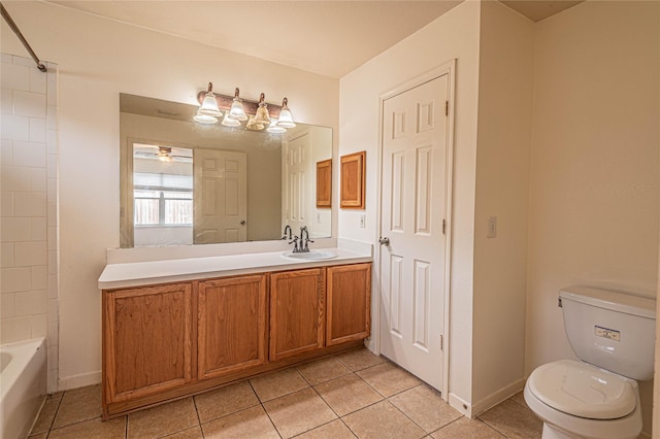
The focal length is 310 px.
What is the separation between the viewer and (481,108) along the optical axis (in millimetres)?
1794

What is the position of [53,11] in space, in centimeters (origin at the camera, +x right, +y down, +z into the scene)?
(-173, -129, 195)

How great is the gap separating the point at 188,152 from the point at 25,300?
137cm

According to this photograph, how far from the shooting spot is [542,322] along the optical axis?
2031 mm

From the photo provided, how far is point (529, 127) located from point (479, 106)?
533 mm

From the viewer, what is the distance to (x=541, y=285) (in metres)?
2.04

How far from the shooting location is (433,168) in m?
2.06

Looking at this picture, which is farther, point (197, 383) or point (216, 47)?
point (216, 47)

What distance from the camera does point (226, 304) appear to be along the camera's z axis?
79.0 inches

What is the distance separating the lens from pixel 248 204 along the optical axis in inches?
103

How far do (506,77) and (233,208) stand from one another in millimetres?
2119

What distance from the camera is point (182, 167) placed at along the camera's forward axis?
2352 millimetres

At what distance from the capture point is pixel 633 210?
1.65 meters

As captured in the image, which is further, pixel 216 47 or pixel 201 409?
pixel 216 47

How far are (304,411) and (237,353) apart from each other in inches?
22.1

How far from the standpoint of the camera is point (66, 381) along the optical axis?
2.03 metres

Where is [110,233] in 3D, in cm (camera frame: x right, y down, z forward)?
(-149, 9, 212)

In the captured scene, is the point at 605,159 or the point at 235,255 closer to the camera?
the point at 605,159

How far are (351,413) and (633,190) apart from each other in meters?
1.98

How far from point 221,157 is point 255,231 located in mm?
661

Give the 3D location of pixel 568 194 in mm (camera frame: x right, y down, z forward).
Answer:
(1454, -154, 1903)
